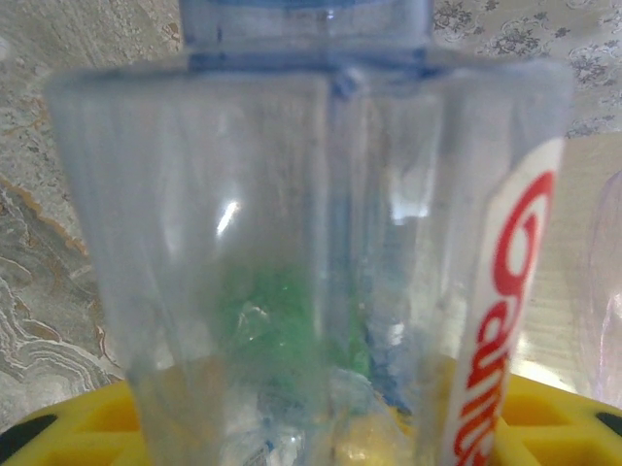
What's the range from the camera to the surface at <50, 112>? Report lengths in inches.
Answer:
6.3 inches
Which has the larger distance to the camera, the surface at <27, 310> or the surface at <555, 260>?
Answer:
the surface at <555, 260>
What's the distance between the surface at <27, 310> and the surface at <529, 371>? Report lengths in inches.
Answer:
13.7 inches
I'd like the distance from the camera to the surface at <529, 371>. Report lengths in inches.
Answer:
12.4 inches
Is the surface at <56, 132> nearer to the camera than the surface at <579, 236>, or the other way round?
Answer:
the surface at <56, 132>
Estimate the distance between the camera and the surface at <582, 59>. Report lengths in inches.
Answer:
17.7 inches
